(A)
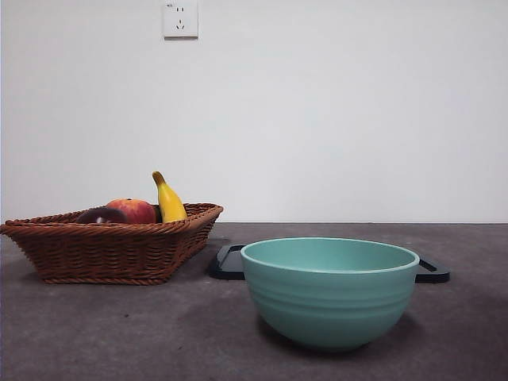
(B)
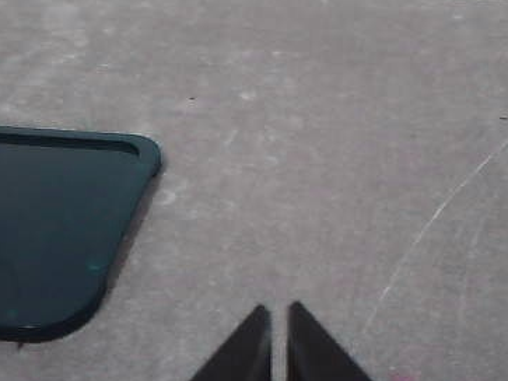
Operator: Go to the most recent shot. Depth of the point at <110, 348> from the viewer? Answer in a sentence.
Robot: The point at <110, 348> has a depth from the camera of 268 mm.
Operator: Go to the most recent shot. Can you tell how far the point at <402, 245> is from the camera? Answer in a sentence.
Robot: The distance from the camera to the point at <402, 245> comes out to 326 mm.
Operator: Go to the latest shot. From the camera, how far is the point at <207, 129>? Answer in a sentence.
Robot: Judging by eye, the point at <207, 129> is 421 mm from the camera.
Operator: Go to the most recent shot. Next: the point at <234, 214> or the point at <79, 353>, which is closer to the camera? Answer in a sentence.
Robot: Comparing the point at <234, 214> with the point at <79, 353>, the nearer to the camera is the point at <79, 353>.
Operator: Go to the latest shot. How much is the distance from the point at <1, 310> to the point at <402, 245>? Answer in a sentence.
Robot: The Euclidean distance from the point at <1, 310> to the point at <402, 245> measures 192 mm.
